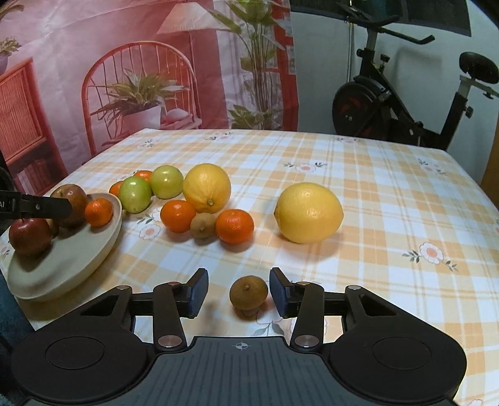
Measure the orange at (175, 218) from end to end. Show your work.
True size ≈ 3.4 cm
Edge pixels: (171, 230), (183, 200)
Apparent size = √((183 - 171)² + (230 - 200)²) = 32 px
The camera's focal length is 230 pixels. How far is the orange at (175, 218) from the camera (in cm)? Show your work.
Depth = focal length × true size / apparent size = 230 × 3.4 / 32 = 24.4 cm
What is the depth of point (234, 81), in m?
0.806
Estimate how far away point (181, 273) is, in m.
0.206
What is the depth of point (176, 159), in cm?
42.6
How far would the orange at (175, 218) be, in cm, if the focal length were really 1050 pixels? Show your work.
Depth = focal length × true size / apparent size = 1050 × 3.4 / 32 = 111.6 cm
